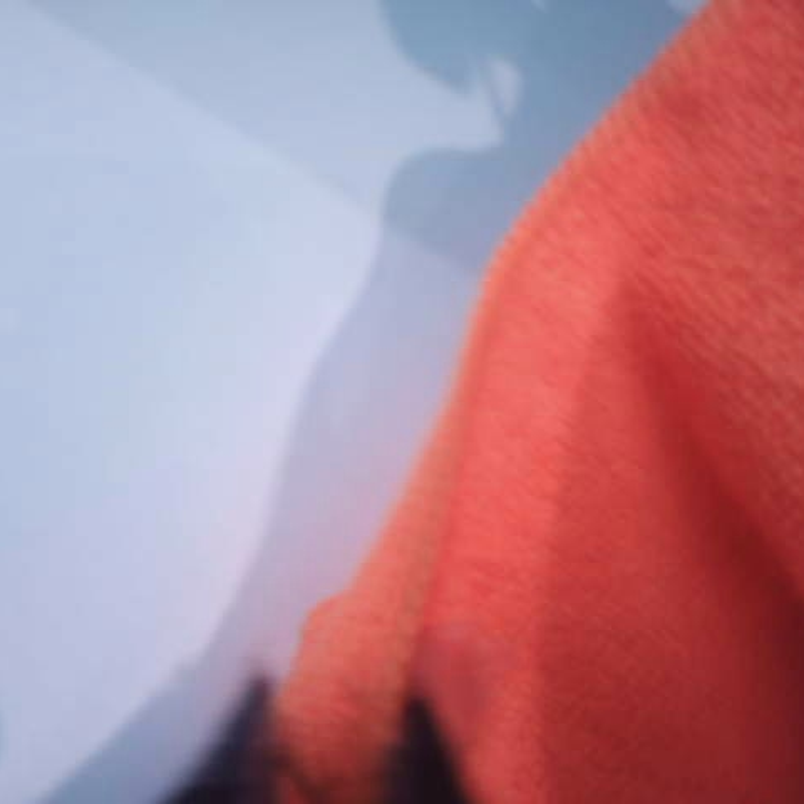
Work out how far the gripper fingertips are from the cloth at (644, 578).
The gap is 2.4 inches.
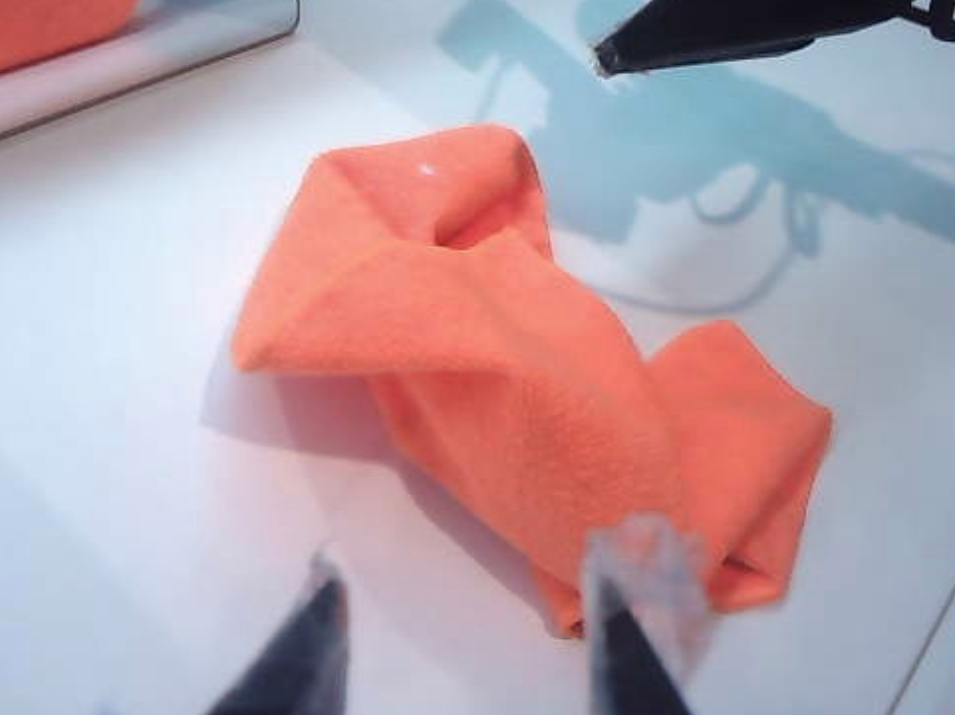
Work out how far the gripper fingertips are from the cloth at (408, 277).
The gap is 6.1 inches.
